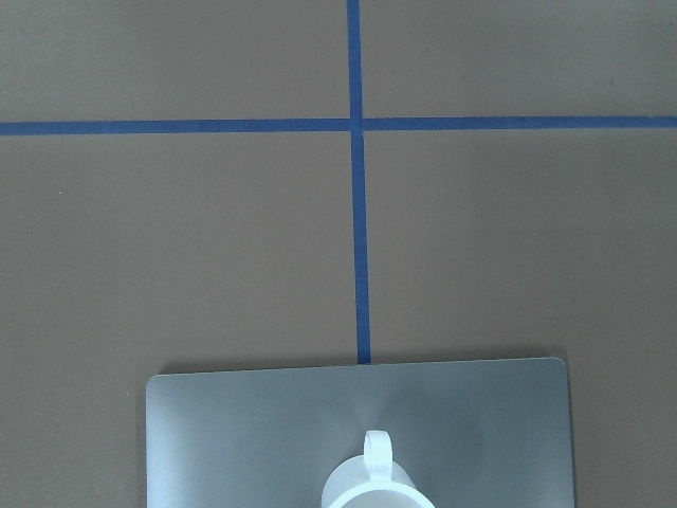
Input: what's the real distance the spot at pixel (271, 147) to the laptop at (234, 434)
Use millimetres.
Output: 211 mm
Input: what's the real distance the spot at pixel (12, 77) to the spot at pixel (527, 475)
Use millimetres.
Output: 481 mm
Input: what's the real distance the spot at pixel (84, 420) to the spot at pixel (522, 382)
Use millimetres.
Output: 318 mm
